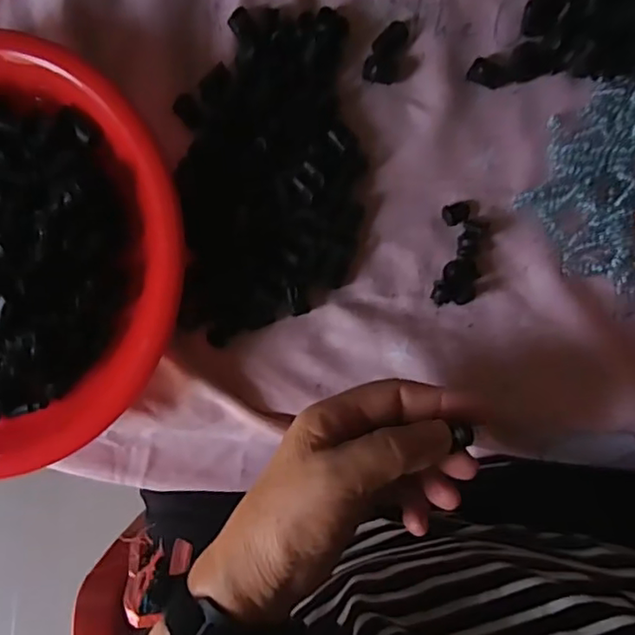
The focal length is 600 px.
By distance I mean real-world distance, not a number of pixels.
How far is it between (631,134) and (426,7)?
0.14 m

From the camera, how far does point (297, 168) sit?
37.0 centimetres

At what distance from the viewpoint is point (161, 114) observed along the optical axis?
373mm

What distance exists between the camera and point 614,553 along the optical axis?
0.40 m

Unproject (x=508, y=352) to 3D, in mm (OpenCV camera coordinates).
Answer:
(109, 22, 377)

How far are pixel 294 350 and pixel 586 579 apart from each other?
0.653 ft

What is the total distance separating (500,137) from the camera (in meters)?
0.39

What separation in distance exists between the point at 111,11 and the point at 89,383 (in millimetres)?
233

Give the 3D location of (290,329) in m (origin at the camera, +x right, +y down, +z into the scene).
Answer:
(-0.019, 0.009, 0.372)

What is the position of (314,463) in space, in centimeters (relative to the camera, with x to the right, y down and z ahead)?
(-0.3, 6.9, 27.8)

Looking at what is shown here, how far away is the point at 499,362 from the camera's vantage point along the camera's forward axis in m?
0.38

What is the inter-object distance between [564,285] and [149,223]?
24.2cm

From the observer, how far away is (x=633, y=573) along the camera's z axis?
378 mm

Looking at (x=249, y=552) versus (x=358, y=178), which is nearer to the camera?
(x=249, y=552)

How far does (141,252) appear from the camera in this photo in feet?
1.15

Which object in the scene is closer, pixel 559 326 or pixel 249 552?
pixel 249 552

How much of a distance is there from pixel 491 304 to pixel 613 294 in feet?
0.21

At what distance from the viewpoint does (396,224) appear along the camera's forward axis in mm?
380

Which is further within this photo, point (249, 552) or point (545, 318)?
point (545, 318)

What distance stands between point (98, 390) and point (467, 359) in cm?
21.8

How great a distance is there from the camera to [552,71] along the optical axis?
387mm
